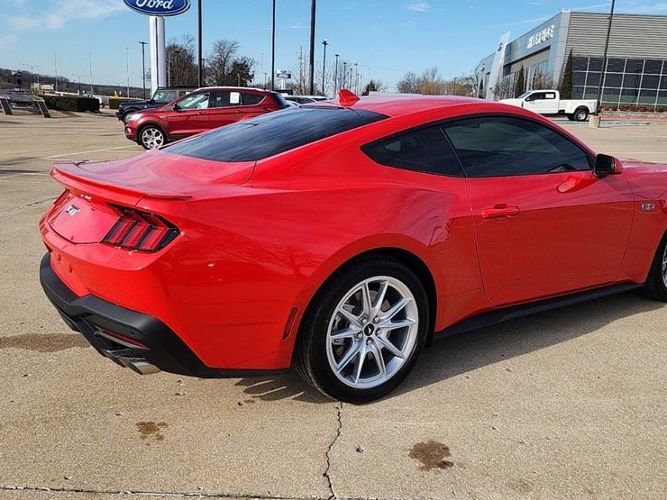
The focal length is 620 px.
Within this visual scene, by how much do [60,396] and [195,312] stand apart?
107 centimetres

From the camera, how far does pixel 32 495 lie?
235cm

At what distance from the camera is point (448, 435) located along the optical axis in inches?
108

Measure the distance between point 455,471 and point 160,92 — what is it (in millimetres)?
23657

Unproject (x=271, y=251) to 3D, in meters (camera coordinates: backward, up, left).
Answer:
(-2.60, -0.01, 0.25)

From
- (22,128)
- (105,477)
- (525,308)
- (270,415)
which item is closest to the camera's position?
(105,477)

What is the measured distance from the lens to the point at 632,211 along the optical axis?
13.0 ft

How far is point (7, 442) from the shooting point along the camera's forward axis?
8.88 feet

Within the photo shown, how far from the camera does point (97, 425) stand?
2.85 metres

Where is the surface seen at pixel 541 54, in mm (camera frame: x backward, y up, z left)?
(-62013, 19882, -21127)

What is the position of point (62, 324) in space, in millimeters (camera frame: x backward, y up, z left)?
(-4033, -473, 1706)

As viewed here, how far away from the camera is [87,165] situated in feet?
11.2

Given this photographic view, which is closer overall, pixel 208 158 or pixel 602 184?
pixel 208 158

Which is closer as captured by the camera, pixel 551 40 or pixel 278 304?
pixel 278 304

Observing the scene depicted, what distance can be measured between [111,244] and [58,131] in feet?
77.6

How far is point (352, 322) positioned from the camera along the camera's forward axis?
2.94 metres

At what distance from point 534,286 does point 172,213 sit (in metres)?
2.16

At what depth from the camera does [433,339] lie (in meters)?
3.29

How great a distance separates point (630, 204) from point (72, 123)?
3189 cm

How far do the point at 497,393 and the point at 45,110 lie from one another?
143 feet

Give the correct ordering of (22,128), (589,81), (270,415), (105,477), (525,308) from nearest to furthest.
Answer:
(105,477) → (270,415) → (525,308) → (22,128) → (589,81)

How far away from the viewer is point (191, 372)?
2625 mm

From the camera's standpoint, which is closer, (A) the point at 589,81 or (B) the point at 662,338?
(B) the point at 662,338
